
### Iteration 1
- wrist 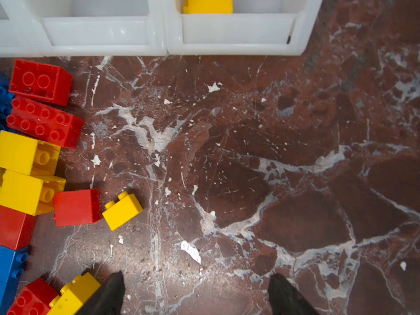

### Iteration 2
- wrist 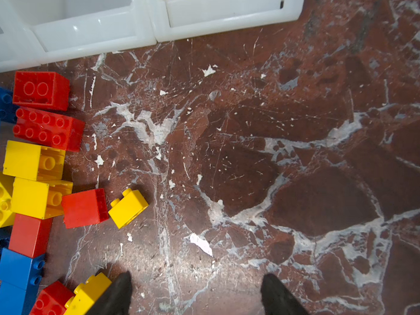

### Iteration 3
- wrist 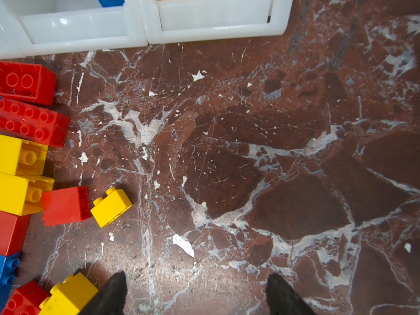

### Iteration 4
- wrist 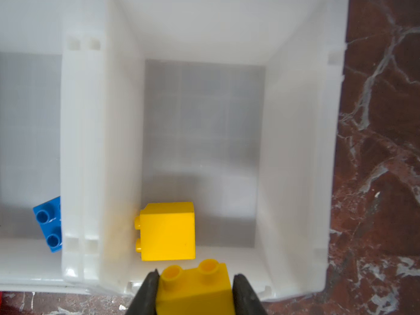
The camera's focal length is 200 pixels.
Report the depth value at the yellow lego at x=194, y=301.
8.0 cm
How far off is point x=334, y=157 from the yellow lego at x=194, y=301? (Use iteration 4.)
16.4 cm
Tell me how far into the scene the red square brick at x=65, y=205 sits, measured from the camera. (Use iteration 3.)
18.6 cm
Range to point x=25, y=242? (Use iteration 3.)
19.9 cm
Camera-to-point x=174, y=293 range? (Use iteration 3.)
19.2 cm
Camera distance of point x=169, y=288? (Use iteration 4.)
8.2 cm
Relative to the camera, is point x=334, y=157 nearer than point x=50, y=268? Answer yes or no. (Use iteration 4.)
No
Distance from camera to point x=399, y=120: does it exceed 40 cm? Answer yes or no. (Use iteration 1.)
No
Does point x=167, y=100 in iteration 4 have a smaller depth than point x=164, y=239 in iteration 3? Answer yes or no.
Yes
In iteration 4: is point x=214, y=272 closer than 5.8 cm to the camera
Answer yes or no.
No
